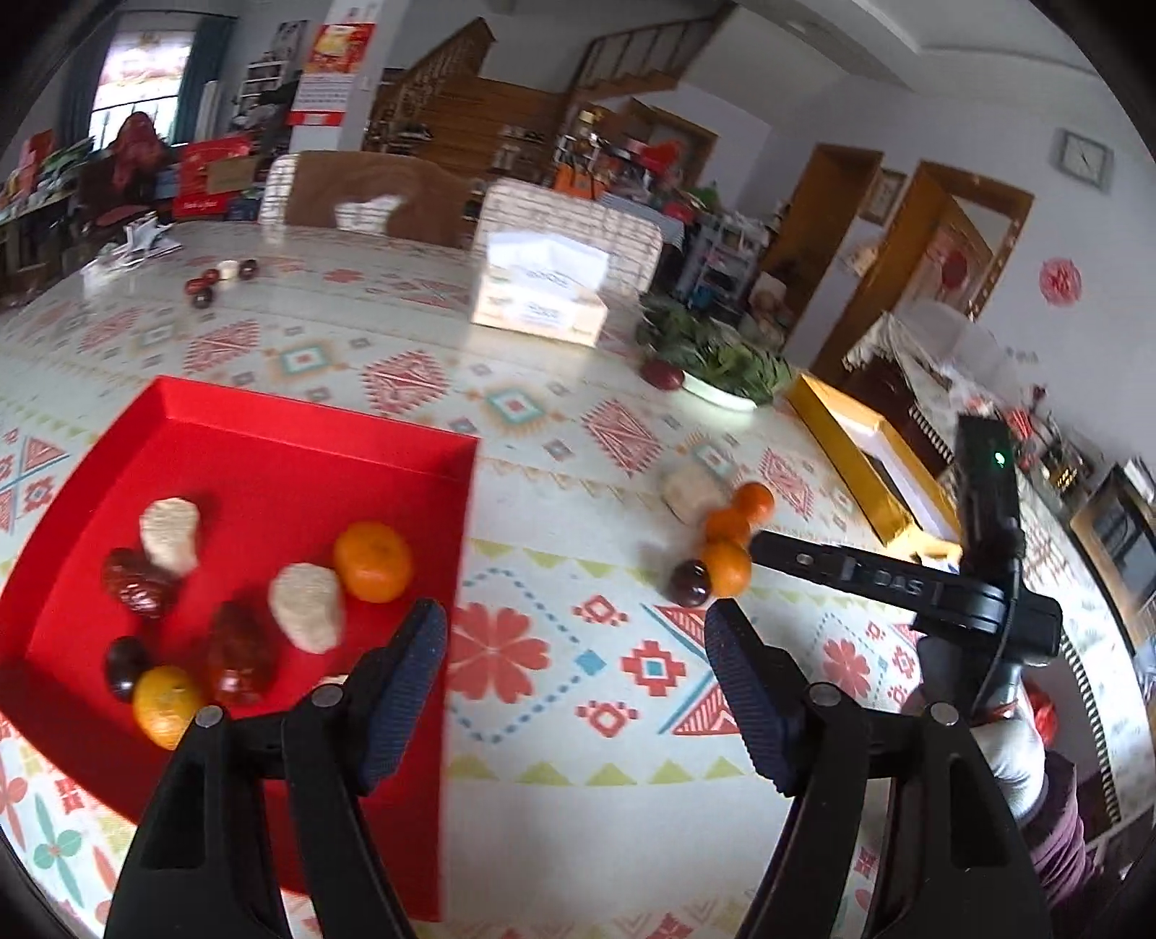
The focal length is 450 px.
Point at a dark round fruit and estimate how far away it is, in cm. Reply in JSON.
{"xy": [688, 588], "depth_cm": 24.3}
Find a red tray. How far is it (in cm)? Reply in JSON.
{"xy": [279, 474], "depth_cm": 21.8}
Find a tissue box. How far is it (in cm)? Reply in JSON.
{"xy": [507, 301], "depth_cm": 42.0}
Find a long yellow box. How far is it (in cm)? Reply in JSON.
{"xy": [816, 402], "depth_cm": 54.7}
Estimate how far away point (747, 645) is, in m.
0.089
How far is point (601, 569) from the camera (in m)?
0.257
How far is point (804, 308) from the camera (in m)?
2.916
